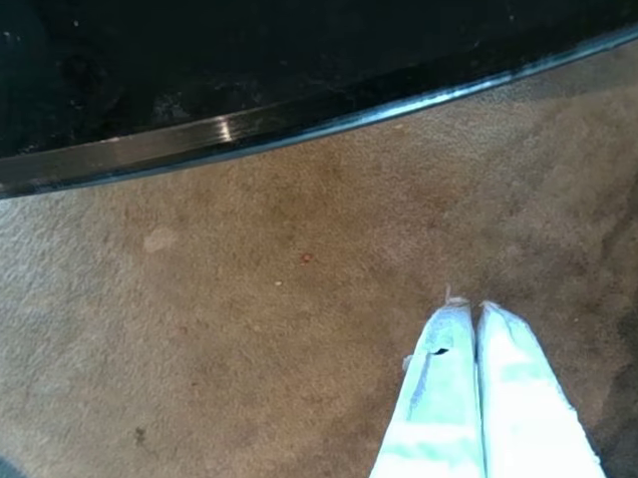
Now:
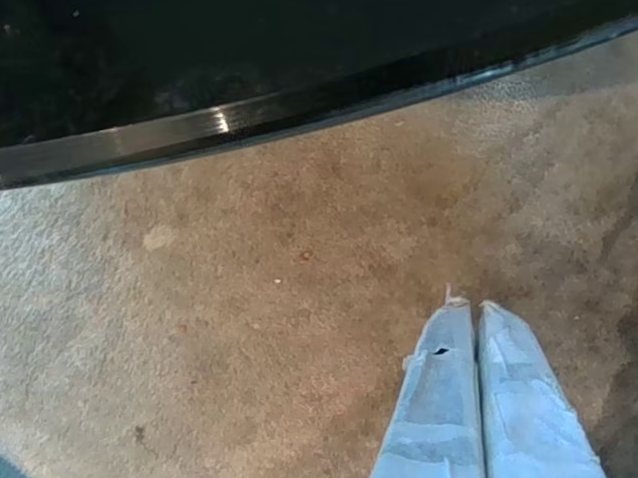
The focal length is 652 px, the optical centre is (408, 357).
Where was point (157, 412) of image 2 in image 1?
[158, 414]
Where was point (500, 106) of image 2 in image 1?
[499, 108]
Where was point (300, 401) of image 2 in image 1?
[300, 403]
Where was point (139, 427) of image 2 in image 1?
[140, 429]
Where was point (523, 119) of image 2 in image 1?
[522, 122]
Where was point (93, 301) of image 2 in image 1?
[94, 303]
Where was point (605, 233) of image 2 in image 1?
[605, 236]
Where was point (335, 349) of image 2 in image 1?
[335, 351]
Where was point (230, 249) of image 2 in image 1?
[230, 251]
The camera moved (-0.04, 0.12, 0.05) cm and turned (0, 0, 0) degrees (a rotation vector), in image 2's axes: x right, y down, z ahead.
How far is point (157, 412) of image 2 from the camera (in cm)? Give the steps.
Match in image 1: (158, 414)
Lens distortion: small
With the camera's turn undone = (158, 414) rotated by (0, 0, 0) degrees = (158, 414)
Disparity in y = 414 - 412 = 2 px, too small to triangulate
Depth ≈ 57.6 cm
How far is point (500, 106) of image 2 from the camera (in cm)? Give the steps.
Match in image 1: (499, 108)
Lens distortion: small
With the camera's turn undone = (499, 108) rotated by (0, 0, 0) degrees = (499, 108)
Disparity in y = 108 - 106 = 2 px, too small to triangulate
Depth ≈ 51.1 cm
